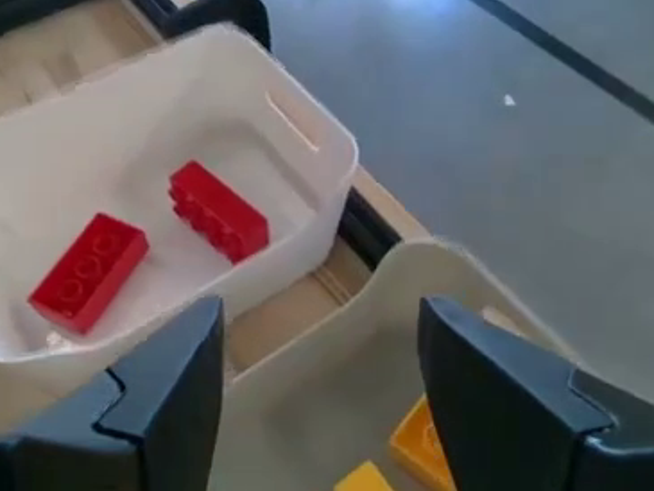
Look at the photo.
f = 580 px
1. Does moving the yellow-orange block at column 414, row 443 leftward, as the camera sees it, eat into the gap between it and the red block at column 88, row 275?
Yes
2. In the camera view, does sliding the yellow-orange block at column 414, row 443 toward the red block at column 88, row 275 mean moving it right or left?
Left
